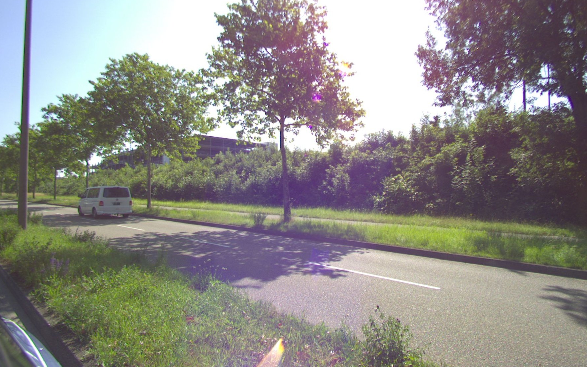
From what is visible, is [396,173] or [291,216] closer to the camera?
[291,216]

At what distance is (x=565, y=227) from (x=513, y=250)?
406 inches

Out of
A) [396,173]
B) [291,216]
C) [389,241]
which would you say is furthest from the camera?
[396,173]

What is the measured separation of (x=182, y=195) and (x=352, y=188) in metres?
23.9

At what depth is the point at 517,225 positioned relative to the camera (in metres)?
15.6

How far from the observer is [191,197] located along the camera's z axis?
1564 inches

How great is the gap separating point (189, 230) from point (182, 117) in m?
14.2

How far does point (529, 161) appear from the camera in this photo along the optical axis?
15.9 m

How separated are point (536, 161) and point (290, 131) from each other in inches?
482

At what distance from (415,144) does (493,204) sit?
10.7 m

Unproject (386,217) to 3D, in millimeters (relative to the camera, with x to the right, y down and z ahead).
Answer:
(5411, 1932, 19274)

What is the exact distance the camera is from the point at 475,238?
995 cm

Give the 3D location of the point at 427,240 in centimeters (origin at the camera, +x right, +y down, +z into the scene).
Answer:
(385, 159, 946)

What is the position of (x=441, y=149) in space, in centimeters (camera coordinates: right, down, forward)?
(1048, -235, 2335)

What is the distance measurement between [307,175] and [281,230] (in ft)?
55.4

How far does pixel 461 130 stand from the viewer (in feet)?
81.0

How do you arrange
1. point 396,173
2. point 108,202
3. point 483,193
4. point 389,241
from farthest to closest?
point 396,173, point 483,193, point 108,202, point 389,241

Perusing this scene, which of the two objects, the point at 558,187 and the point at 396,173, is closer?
the point at 558,187

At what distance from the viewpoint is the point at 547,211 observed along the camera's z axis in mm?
17138

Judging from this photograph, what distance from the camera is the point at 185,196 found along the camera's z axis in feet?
135

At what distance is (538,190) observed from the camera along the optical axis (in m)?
18.2

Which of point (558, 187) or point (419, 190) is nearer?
point (558, 187)

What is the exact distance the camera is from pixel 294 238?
11.9 m
